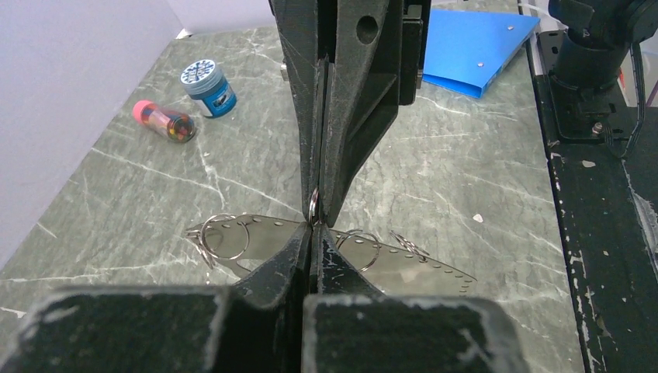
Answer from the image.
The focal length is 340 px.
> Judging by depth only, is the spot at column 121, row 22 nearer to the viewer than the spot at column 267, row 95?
No.
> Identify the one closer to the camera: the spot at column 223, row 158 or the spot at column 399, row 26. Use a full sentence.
Checking the spot at column 223, row 158 against the spot at column 399, row 26, the one with less depth is the spot at column 399, row 26.
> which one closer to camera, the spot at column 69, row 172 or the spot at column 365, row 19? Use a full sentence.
The nearer to the camera, of the spot at column 69, row 172 and the spot at column 365, row 19, is the spot at column 365, row 19.
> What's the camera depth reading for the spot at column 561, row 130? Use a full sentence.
Measured from the camera, the spot at column 561, row 130 is 372 millimeters away.
